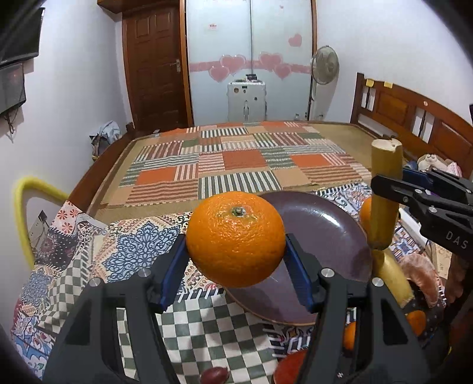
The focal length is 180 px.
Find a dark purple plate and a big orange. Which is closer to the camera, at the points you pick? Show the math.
Dark purple plate: at (324, 229), depth: about 22.5 cm
Big orange: at (235, 236), depth: about 9.0 cm
Depths: 9.0 < 22.5
Closer: big orange
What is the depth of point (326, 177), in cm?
68.3
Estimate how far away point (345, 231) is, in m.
0.210
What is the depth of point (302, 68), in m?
1.720
